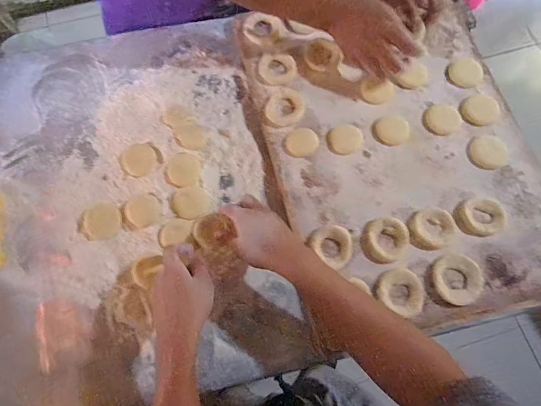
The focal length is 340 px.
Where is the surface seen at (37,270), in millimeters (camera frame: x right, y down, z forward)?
(-362, 104, 502)

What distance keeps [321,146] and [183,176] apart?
233 mm

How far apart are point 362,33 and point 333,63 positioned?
0.064 m

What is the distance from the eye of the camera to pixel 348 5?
56.5 centimetres

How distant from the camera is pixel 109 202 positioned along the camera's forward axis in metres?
0.541

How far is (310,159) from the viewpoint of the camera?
0.573 m

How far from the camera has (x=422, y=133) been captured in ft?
1.978

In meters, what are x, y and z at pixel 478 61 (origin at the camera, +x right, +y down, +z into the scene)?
(0.369, -0.253, 0.655)

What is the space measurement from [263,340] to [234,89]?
43.7 cm

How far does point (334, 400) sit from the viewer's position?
1.841ft

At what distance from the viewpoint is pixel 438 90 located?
632mm

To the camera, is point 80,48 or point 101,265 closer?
point 101,265

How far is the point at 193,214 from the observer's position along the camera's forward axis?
548 millimetres

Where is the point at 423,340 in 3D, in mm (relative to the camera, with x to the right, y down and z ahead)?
(175, 159, 417)

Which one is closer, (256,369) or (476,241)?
(256,369)

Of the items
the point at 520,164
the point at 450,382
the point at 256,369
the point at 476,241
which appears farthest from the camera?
the point at 520,164

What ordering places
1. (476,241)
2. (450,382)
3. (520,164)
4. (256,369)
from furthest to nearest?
(520,164)
(476,241)
(256,369)
(450,382)

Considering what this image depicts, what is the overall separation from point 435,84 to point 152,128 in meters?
0.499

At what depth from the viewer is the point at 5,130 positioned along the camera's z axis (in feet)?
1.851

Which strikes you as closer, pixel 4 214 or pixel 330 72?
pixel 4 214

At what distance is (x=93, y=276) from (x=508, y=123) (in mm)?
730

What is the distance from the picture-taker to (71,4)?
6.218ft

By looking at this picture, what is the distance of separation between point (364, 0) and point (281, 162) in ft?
0.917
